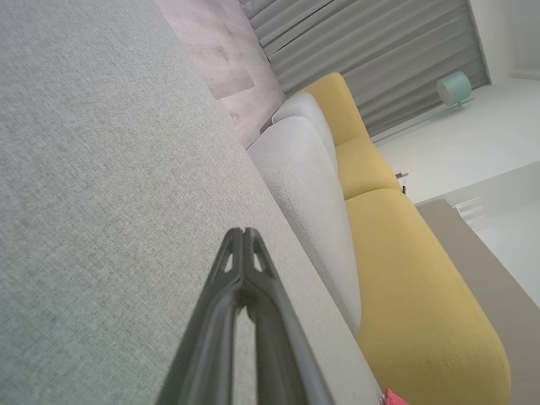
[request] Depth-wise, point (159, 342) or point (343, 111): which comes first?
[reply] Point (159, 342).
[request] Depth-wise, point (357, 291) or point (334, 103): which comes first?
[reply] Point (357, 291).
[request] Depth-wise, point (309, 239) or point (382, 63): which comes first?
[reply] Point (309, 239).
[request] Point (15, 91) is how far from the camera? Roughly is fine.
[reply] 12 centimetres.
[request] need distance point (382, 63) to point (343, 111)
Roughly is fine.
[reply] 97 centimetres.
[request] Kindly provide the distance between point (15, 91) and point (334, 103). Roughly is fine.
[reply] 283 centimetres.
